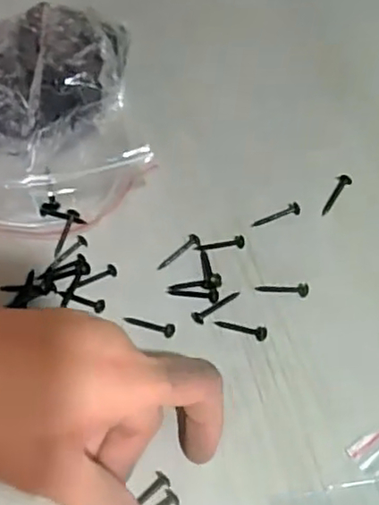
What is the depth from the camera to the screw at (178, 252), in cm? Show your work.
Opposite edges: (157, 270), (198, 237)
True span parallel to the image plane ≈ 3.1 cm
Apparent span = sqrt((198 - 157)^2 + (270 - 237)^2) = 53 px
Focal length ≈ 610 px
Depth = focal length * true span / apparent span = 610 * 3.1 / 53 = 35.7 cm
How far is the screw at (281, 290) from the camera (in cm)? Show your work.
Opposite edges: (254, 290), (309, 290)
True span parallel to the image plane ≈ 3.1 cm
Apparent span = 309 - 254 = 55 px
Depth = focal length * true span / apparent span = 610 * 3.1 / 55 = 34.4 cm
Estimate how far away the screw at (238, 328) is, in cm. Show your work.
Opposite edges: (214, 325), (267, 332)
True span parallel to the image plane ≈ 3.0 cm
Apparent span = sqrt((267 - 214)^2 + (332 - 325)^2) = 53 px
Depth = focal length * true span / apparent span = 610 * 3.0 / 53 = 34.5 cm
